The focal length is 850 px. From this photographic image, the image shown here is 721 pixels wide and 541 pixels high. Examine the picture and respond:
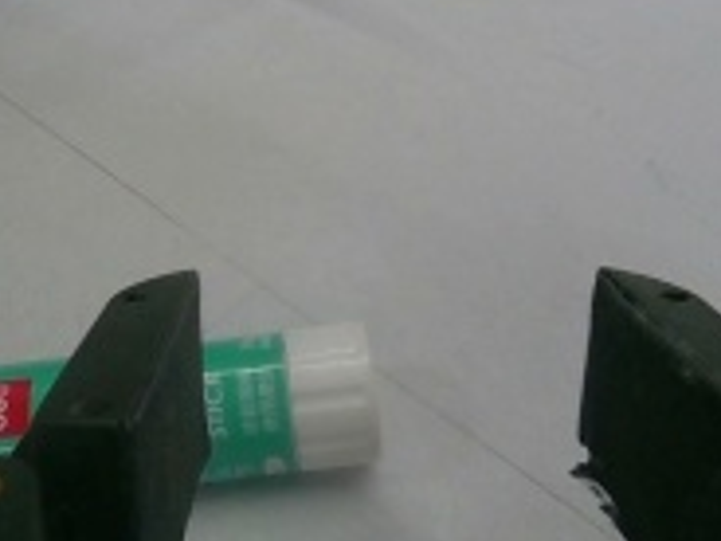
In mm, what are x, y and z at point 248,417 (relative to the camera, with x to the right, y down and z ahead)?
(-19, 24, 140)

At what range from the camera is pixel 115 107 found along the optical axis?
0.230 m

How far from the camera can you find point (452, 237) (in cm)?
19.5

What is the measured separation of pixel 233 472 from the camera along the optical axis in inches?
5.66

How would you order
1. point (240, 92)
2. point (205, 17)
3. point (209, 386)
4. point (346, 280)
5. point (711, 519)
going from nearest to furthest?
point (711, 519) → point (209, 386) → point (346, 280) → point (240, 92) → point (205, 17)

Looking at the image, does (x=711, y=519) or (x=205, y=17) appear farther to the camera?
(x=205, y=17)

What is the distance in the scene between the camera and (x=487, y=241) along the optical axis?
0.194 metres

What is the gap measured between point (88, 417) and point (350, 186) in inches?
5.55

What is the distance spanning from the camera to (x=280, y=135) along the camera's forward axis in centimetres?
22.0

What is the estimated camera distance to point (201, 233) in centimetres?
19.8

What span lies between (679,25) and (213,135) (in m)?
0.134

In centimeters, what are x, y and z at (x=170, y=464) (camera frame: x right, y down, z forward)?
(-1.9, 1.9, 8.3)

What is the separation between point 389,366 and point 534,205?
0.056 metres

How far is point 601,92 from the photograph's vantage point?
227mm

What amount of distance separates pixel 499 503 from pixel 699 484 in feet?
0.263

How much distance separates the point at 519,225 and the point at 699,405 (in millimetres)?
124

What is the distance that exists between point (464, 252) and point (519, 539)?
6.7 cm

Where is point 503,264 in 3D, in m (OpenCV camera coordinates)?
(0.031, -0.001, 0.189)

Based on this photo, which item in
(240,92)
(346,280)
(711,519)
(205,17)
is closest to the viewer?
(711,519)

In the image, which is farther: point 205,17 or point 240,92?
point 205,17

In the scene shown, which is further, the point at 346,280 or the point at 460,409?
the point at 346,280

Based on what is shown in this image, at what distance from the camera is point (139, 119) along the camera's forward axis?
22.6cm

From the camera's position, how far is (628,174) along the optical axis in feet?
0.678
